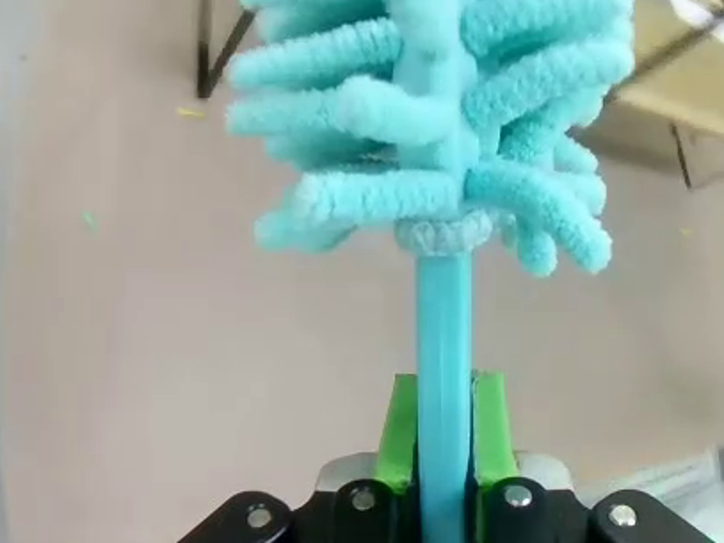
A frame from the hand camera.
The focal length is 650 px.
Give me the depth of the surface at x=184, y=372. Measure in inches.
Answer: Around 21.3 in
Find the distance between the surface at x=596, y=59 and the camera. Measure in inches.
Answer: Around 3.6 in
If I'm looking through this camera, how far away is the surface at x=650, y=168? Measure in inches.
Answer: Around 37.2 in
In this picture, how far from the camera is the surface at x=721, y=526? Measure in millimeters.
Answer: Around 881 mm
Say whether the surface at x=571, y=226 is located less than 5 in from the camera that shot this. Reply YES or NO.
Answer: YES
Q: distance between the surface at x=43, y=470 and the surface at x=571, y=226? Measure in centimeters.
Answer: Around 49.4 cm
